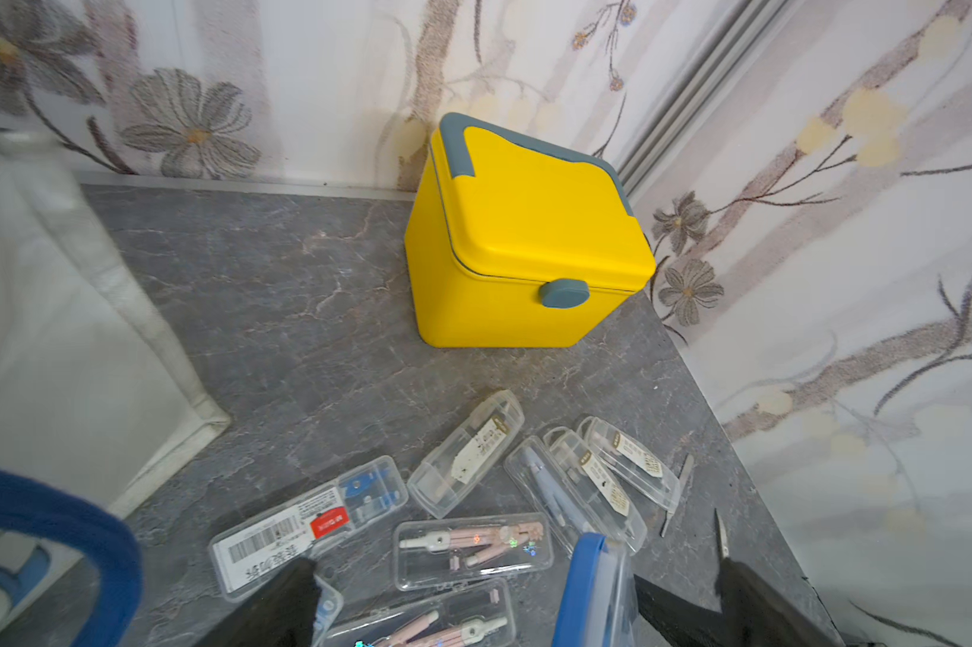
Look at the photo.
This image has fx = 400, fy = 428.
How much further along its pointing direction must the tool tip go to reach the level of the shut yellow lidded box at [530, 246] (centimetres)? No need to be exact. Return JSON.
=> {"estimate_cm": 25}
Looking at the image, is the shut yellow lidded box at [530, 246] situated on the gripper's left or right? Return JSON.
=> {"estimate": "right"}
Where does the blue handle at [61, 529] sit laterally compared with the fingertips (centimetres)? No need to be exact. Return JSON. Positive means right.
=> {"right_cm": -14}
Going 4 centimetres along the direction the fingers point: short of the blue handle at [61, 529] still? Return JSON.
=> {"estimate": false}
